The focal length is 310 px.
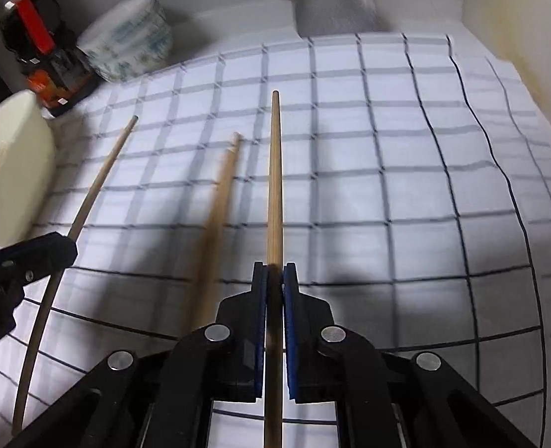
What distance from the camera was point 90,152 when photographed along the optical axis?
0.930 ft

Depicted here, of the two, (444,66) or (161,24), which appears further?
(161,24)

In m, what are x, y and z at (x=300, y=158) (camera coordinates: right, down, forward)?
(0.019, -0.047, 0.219)

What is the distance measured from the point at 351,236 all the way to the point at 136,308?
14.5 centimetres

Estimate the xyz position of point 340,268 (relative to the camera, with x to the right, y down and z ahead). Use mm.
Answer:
(37, 26, 173)

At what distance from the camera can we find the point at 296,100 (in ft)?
0.832

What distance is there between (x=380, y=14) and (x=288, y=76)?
0.658ft

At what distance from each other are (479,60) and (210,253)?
30.6cm

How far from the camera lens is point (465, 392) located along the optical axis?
5.4 cm

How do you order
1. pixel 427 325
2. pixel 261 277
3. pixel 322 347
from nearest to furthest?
pixel 322 347 → pixel 261 277 → pixel 427 325

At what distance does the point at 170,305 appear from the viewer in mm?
180

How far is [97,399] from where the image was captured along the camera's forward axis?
0.055 meters

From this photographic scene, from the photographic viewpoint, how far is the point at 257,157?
9.00 inches

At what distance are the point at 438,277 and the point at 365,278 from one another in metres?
0.043

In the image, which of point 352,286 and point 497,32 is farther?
point 497,32

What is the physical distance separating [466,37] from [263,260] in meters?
0.381

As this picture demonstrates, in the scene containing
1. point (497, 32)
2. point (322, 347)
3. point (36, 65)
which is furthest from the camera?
point (36, 65)

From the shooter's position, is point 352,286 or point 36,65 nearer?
point 352,286

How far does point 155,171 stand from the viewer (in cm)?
24.5

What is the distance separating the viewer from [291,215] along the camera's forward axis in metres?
0.198

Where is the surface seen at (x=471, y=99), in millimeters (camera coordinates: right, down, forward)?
(177, -108, 217)

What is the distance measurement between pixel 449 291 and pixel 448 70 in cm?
20.5

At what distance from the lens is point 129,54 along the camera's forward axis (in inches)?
11.20
